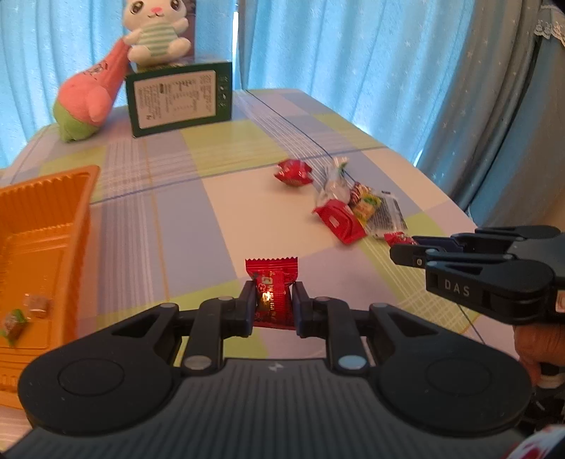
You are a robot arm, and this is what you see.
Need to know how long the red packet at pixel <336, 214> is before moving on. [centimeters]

5.8

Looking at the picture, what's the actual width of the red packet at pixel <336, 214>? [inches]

1.3

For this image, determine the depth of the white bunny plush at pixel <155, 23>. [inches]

13.2

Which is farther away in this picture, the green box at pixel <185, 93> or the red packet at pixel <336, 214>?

green box

